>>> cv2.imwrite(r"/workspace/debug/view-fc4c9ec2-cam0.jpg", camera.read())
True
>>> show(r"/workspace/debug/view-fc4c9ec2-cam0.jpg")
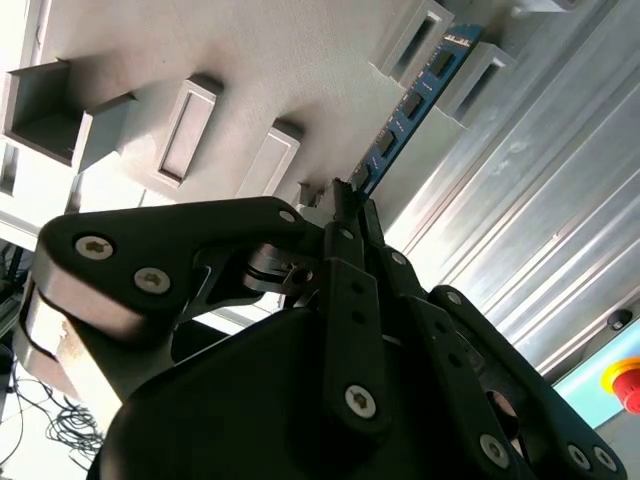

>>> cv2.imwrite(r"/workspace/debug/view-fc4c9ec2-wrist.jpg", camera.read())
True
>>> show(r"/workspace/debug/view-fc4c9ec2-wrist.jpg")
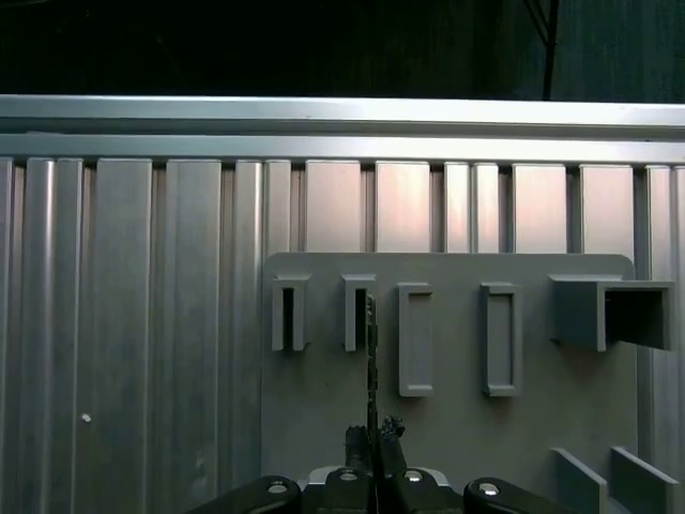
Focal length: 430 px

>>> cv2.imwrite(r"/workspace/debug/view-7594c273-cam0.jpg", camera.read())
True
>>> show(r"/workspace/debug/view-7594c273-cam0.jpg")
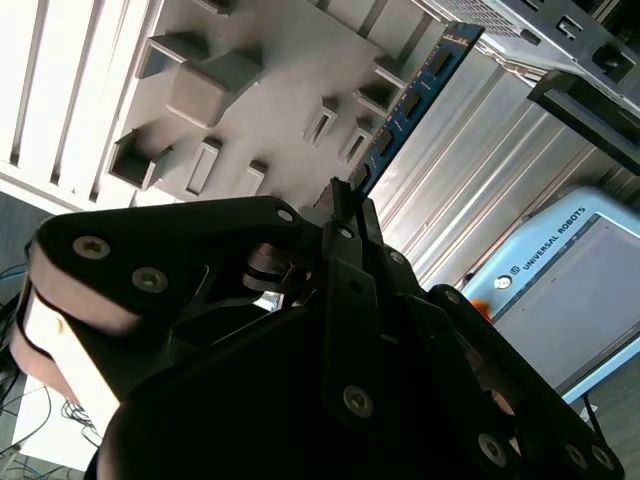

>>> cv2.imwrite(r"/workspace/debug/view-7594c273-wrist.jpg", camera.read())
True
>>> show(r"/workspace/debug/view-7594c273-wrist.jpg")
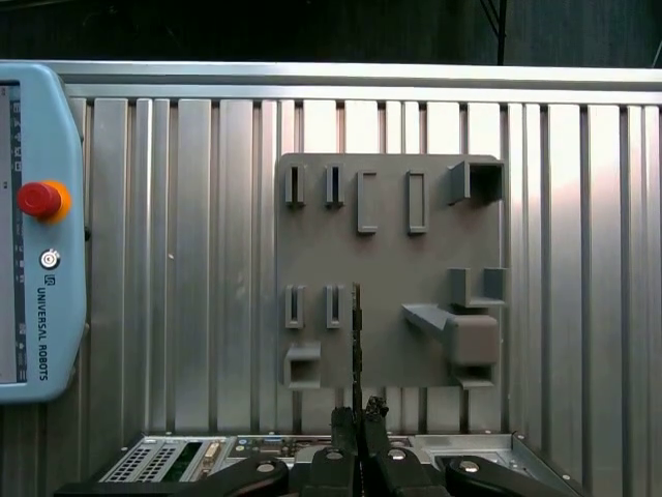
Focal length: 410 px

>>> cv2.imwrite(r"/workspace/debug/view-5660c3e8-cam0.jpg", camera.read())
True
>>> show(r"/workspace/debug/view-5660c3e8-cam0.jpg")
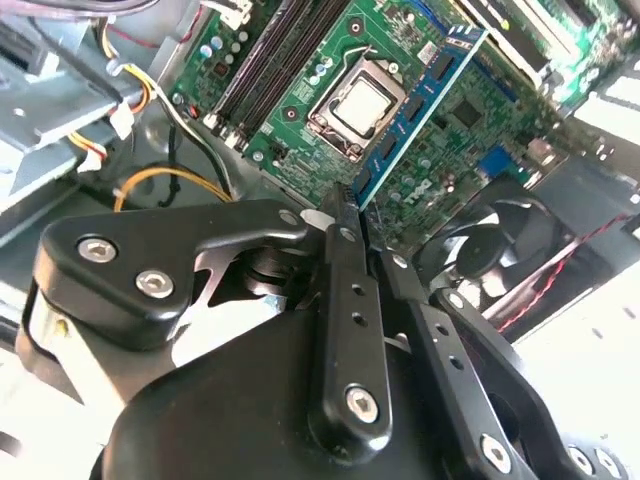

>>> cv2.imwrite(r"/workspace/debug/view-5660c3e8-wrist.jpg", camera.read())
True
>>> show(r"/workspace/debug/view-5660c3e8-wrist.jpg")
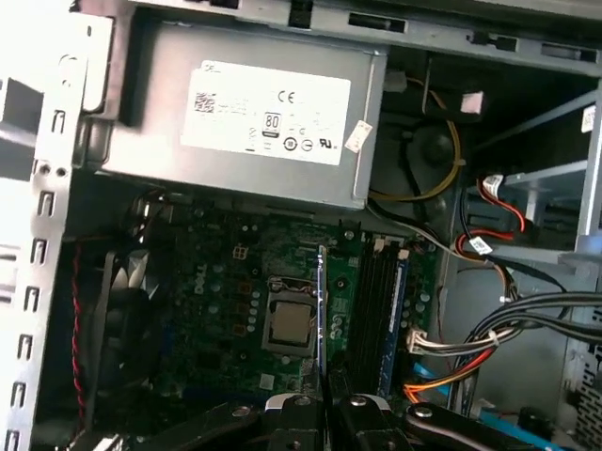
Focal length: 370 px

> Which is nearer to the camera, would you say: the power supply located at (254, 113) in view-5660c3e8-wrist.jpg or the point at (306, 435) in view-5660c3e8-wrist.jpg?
The closer one is the point at (306, 435) in view-5660c3e8-wrist.jpg.
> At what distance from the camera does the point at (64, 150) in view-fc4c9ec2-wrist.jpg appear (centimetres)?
23.7 cm.
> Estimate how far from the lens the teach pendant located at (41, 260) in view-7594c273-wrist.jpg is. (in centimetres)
It's 34.6 cm away.
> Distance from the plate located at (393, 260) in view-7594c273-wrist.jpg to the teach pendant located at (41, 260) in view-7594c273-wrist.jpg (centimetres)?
Somewhere around 30.7 cm.
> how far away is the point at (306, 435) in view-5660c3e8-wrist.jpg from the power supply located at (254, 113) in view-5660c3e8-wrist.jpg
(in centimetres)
Best guess: 14.3 cm.
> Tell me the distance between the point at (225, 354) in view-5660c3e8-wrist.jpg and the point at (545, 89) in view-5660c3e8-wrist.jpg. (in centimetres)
I'd say 30.0 cm.
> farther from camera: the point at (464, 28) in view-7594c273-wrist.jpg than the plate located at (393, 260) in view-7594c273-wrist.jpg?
yes
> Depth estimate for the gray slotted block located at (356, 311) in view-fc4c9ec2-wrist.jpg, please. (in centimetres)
Roughly 22.1 cm.
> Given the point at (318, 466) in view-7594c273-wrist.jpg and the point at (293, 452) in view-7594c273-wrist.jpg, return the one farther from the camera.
I'd go with the point at (293, 452) in view-7594c273-wrist.jpg.
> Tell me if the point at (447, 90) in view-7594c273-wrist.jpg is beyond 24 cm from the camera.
yes
